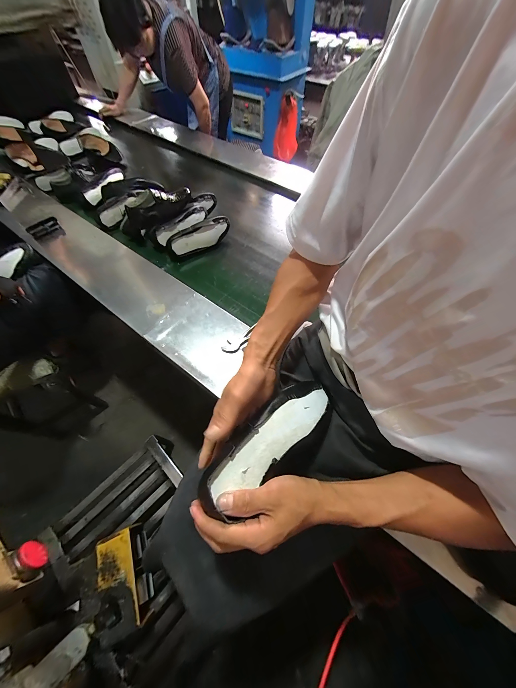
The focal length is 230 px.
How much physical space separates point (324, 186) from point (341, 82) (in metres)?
1.592

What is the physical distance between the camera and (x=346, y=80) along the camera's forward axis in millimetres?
1237

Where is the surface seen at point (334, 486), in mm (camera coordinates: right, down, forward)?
(98, 182, 294)

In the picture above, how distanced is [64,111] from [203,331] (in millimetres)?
1819

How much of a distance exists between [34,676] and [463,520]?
642mm

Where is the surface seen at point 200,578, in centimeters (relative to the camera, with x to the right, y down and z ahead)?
(-8.9, 36.5, 35.8)

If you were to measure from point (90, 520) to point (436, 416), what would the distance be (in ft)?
3.741

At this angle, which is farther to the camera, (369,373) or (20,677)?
(20,677)

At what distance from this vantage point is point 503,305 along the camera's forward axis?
169 millimetres

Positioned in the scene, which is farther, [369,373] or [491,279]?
[369,373]

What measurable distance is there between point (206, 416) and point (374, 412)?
1040 mm

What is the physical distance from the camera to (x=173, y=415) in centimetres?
116.0

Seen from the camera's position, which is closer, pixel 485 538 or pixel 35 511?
pixel 485 538

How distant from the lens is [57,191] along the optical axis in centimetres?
105.8

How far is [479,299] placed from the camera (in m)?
0.177

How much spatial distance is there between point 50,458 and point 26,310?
735mm

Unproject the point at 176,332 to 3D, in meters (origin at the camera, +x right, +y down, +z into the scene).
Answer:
(-0.242, -0.033, 0.684)

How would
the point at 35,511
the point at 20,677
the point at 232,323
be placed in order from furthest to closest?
the point at 35,511 > the point at 232,323 > the point at 20,677

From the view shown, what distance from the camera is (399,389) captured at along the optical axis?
0.914ft

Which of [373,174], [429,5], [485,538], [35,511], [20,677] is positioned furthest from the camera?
[35,511]

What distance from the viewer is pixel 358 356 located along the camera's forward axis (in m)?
0.294

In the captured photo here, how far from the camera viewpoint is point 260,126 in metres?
2.103

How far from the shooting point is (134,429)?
129.4cm
